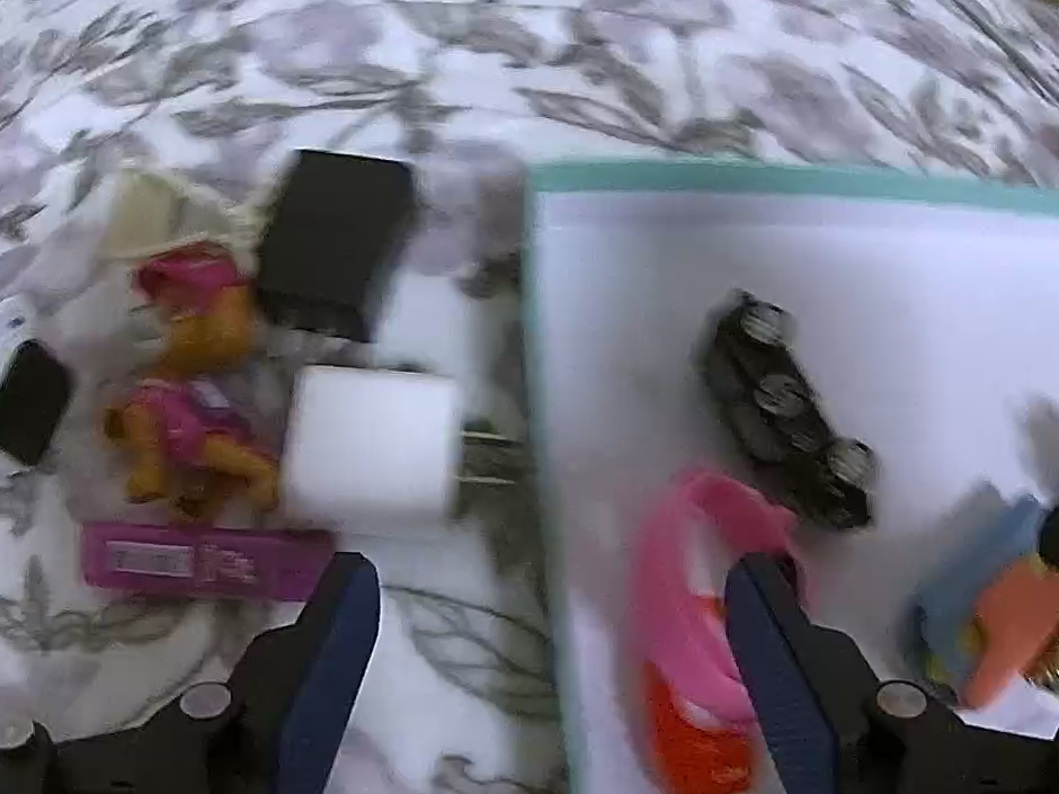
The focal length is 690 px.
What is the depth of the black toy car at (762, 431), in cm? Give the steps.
True size ≈ 2.6 cm
Edges: (733, 449), (817, 400)
Size in pixels = √((817 - 733)² + (449 - 400)²) = 97 px
Distance = focal length × true size / size in pixels = 690 × 2.6 / 97 = 18.5 cm
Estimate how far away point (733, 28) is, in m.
0.284
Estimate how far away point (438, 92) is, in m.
0.253
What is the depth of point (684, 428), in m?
0.200
